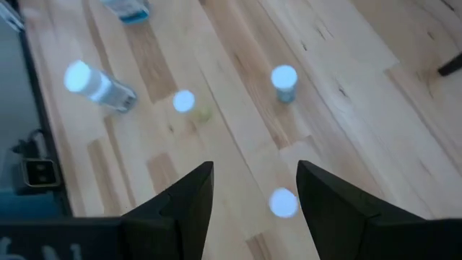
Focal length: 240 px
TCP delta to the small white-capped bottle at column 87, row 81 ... left 0.19m, up 0.01m, forward 0.19m
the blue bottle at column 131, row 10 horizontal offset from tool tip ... left 0.17m
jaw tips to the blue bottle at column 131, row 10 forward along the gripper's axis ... 0.31m
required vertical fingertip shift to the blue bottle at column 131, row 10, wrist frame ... up 0.11m
